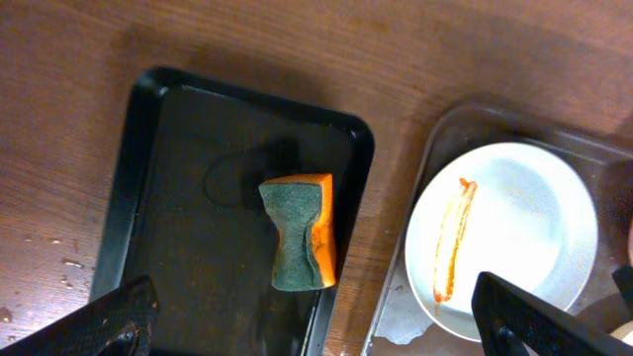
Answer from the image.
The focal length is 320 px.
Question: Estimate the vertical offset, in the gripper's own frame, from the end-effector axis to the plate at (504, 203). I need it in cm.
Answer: down by 8.7

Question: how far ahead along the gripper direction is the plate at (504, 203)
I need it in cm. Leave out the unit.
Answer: 20.0

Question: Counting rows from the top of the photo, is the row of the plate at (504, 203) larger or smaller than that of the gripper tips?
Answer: smaller

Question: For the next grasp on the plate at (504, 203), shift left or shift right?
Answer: right

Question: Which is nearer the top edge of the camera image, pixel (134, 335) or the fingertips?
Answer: the fingertips

